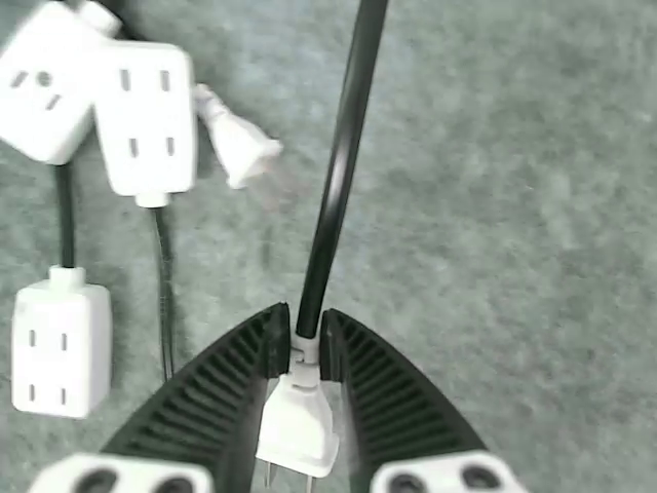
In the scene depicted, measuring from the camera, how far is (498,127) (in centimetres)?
18.7

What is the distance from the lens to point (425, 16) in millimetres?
181

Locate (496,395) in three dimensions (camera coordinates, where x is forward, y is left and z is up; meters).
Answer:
(0.200, -0.068, -0.064)

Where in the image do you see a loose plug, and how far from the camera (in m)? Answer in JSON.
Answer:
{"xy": [238, 145], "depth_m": 0.176}

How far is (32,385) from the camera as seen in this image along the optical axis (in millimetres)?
178

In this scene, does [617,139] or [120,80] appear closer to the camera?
[120,80]

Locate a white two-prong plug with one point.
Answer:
[298, 426]

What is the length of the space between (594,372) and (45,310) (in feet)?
0.737

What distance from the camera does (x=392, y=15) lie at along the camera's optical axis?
0.595ft

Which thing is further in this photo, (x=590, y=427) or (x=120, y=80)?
(x=590, y=427)

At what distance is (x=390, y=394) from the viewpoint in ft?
0.319

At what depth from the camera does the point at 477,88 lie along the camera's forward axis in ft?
0.606

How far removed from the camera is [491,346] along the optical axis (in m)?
0.197

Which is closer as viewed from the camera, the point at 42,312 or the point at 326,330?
the point at 326,330

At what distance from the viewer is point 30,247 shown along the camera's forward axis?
19.2 centimetres

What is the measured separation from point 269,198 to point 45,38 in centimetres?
9.5

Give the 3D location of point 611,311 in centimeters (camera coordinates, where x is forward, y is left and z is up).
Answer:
(19.5, -11.5, -2.7)

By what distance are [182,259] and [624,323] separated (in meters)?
0.188

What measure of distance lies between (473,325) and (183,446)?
14.2 centimetres
